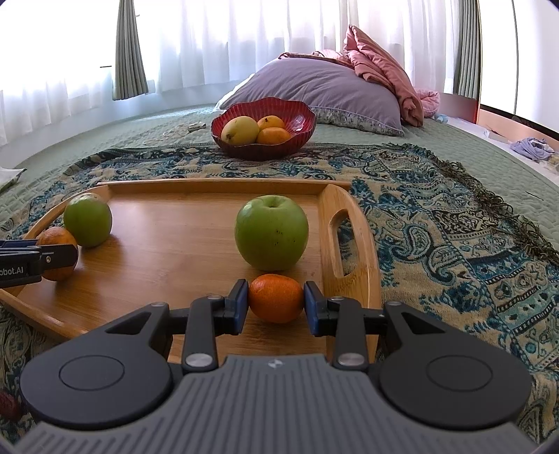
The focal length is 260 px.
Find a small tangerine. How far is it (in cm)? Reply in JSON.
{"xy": [275, 297], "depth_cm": 12.9}
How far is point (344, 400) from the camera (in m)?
0.043
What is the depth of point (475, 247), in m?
0.221
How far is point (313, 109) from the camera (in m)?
0.784
